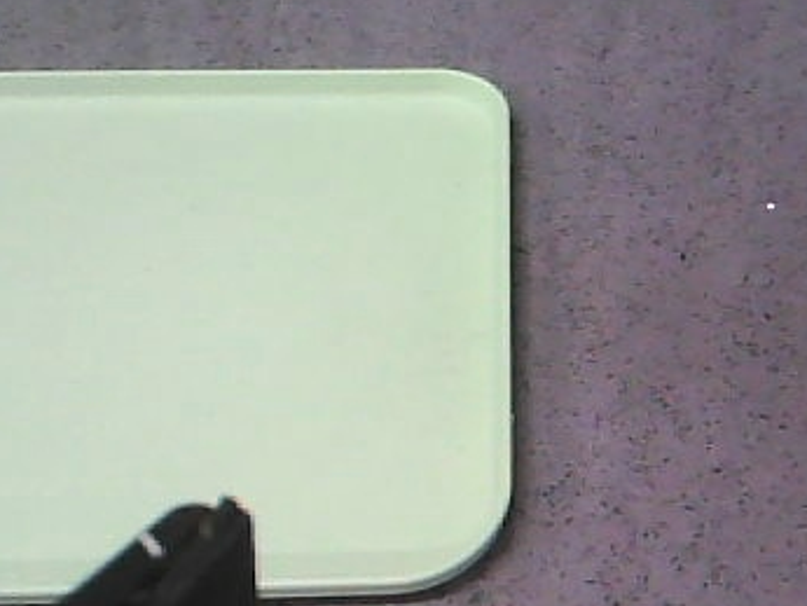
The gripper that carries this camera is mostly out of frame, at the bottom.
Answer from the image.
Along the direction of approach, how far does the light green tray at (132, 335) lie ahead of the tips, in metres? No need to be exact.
0.28m.
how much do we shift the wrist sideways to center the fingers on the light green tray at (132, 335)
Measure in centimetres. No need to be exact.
Left: 15cm.
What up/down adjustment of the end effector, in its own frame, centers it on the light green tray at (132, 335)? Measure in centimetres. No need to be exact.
Down: 10cm.
